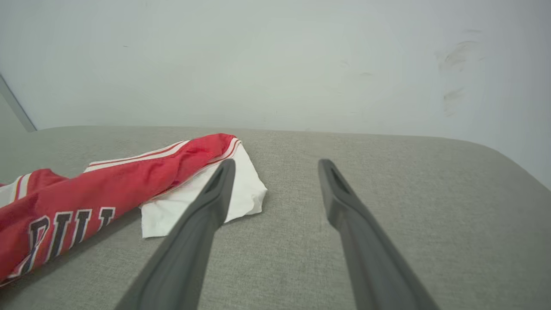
### Say which is nearer to the lens: the point at x=502, y=170 or the point at x=219, y=79.
The point at x=502, y=170

### What's the range from the camera to the point at x=383, y=120?
56.8 centimetres

### What's the depth to the point at x=95, y=207?
20.4 centimetres

### Tell me the distance from the viewpoint to the point at x=117, y=183.
22.3 centimetres

### What's the camera depth reading for the point at x=463, y=297?
15.6 centimetres

### Depth reading at the point at x=176, y=186?
27.2 centimetres

### Taking depth into account, what's the distance between the point at x=463, y=297 and the point at x=176, y=186?
31.0 centimetres

